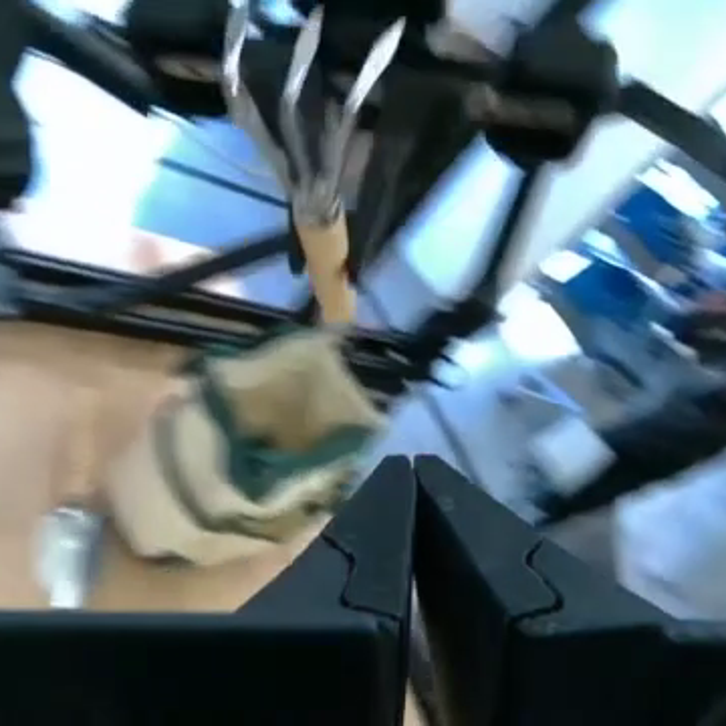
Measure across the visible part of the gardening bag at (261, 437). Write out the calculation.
Actual span: about 22.0 cm
Endpoints: (115, 520), (357, 383)
Span in the image = sqrt((357 - 115)^2 + (520 - 383)^2) = 278 px
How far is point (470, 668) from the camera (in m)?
0.070
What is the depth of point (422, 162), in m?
0.259
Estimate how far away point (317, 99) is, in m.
0.250
